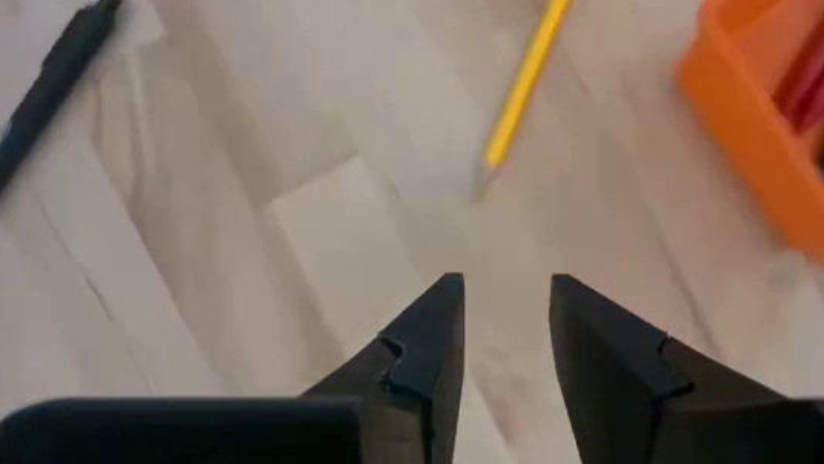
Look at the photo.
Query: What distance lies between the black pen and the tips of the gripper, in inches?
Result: 7.8 in.
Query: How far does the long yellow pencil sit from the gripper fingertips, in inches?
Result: 3.9 in.
